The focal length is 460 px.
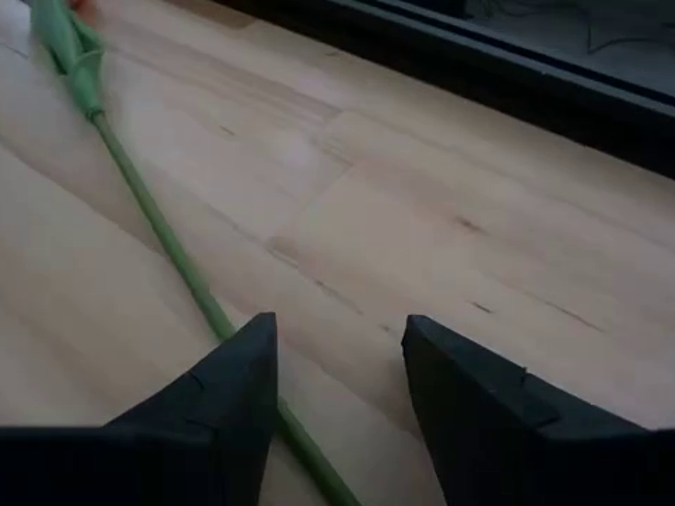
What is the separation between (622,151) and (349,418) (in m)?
0.129

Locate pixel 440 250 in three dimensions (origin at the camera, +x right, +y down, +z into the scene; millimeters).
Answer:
(28, -1, 130)

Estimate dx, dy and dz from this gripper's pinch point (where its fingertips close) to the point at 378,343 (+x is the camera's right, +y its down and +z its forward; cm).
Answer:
(0.8, 0.3, 0.1)

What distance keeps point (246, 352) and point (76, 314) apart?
0.184 feet

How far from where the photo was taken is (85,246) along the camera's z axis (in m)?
0.121

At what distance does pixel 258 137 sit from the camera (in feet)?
0.510

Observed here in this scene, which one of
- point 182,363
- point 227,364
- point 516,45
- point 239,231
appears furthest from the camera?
point 516,45

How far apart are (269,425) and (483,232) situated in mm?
82

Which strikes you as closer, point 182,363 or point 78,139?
point 182,363

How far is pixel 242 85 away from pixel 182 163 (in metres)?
0.048

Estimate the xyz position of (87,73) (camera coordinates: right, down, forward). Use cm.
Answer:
(-9.2, -6.6, 16.1)

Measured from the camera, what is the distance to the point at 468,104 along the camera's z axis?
173 mm

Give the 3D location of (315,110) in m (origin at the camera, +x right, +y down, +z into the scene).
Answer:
(-0.008, -0.052, 0.167)

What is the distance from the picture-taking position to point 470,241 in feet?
0.434

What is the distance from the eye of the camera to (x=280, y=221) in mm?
132

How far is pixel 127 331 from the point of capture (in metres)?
0.107

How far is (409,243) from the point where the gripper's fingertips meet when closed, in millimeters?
35

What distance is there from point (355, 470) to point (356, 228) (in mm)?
65

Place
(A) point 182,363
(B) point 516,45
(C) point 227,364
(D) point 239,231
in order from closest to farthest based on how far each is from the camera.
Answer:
(C) point 227,364, (A) point 182,363, (D) point 239,231, (B) point 516,45

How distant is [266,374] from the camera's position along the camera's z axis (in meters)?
0.082

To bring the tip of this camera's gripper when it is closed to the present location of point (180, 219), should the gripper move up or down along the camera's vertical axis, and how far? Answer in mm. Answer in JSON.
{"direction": "up", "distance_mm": 29}

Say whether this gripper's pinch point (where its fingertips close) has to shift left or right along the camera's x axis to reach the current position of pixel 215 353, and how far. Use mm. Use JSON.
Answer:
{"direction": "left", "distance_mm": 24}

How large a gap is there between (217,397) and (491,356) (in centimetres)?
4.9

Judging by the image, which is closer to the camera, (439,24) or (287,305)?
(287,305)

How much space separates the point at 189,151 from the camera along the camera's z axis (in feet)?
0.488

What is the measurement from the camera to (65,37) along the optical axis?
0.556 ft

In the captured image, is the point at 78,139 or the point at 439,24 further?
the point at 439,24
